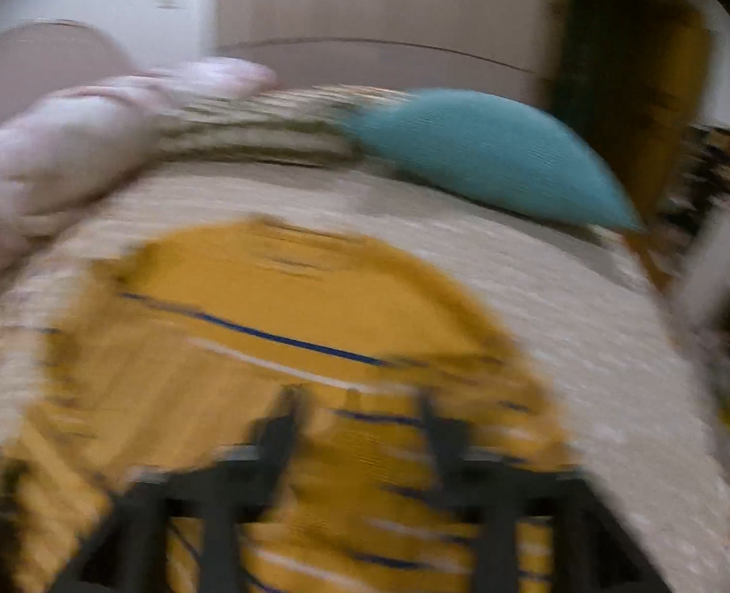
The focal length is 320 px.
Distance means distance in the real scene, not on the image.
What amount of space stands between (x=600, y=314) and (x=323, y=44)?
2046mm

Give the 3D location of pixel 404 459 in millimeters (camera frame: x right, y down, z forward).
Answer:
(23, 94, 164)

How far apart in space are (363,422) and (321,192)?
1.113 feet

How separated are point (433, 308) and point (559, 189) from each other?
0.269 m

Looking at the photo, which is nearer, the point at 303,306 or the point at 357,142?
the point at 303,306

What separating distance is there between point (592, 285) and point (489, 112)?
0.279m

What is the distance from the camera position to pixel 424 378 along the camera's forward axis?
21.2 centimetres

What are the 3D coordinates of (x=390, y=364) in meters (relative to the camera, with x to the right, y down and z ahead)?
(0.018, 0.048, 0.220)

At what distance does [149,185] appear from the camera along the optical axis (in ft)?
1.494

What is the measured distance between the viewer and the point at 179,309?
24.3cm

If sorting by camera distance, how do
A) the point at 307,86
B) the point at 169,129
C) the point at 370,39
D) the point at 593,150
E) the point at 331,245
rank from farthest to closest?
the point at 593,150
the point at 307,86
the point at 370,39
the point at 169,129
the point at 331,245

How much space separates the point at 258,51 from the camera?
1533mm

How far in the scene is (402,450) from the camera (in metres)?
0.169

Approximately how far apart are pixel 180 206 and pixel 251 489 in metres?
0.453

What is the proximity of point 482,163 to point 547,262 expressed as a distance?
152 mm

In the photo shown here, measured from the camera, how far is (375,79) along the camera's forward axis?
1.620 m

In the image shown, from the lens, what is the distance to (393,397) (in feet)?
0.652

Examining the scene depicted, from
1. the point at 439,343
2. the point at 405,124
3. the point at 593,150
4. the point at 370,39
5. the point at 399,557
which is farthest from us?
the point at 593,150

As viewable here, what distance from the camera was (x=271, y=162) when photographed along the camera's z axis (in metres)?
0.502

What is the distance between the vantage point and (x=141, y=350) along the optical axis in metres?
0.204

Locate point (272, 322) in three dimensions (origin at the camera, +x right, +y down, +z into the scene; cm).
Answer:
(-7.4, 2.1, 24.7)

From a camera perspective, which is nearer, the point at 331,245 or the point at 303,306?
the point at 303,306
